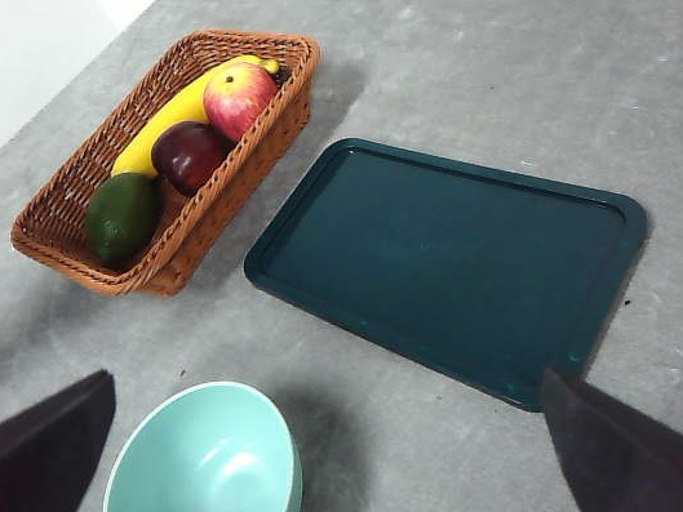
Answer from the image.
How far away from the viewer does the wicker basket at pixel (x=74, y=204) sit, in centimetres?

The camera is 56.0 cm from the wicker basket at pixel (x=74, y=204).

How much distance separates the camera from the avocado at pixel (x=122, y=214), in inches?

It's 19.8 in away.

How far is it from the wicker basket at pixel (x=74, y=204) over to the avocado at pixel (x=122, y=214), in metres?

I get 0.091 m.

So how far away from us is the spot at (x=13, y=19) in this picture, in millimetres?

1353 mm.

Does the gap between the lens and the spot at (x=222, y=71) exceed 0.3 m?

yep

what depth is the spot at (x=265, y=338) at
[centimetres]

About 44.0 cm.

